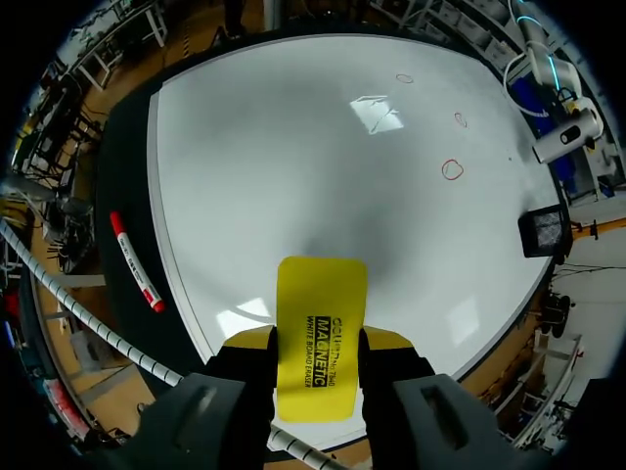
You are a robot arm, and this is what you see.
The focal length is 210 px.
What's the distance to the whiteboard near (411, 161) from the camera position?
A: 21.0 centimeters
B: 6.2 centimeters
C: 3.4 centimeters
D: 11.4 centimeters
A

